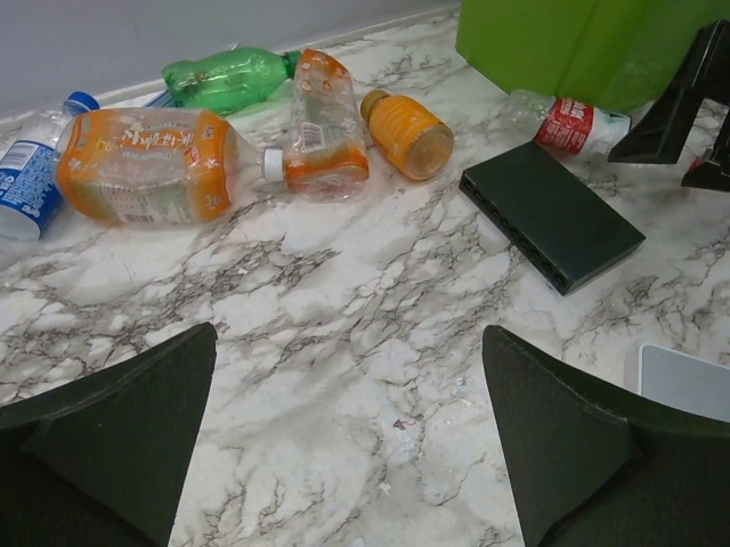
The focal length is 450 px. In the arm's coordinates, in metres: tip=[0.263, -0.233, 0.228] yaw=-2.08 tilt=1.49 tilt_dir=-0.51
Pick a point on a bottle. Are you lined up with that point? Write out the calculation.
Bottle: pixel (31, 199)
Spot straight below the gripper: (345, 473)
Offset right in the image ≈ -0.287 m
Offset up in the image ≈ 0.214 m
Image right, in the arm's axes = (cos(yaw), sin(yaw)) = (cos(-2.08), sin(-2.08)) = (-0.487, -0.873)
Image up, in the arm's axes = (-sin(yaw), cos(yaw)) = (0.873, -0.487)
Move = offset right * image right + offset up * image up = -0.287 * (-0.487, -0.873) + 0.214 * (0.873, -0.487) = (0.327, 0.146) m
Target = tip + move = (0.263, -0.233) + (0.327, 0.146) = (0.590, -0.087) m
Length of the move = sqrt(0.327^2 + 0.146^2) = 0.358 m
Lined up (within 0.02 m)? 0.358 >= 0.02, so no
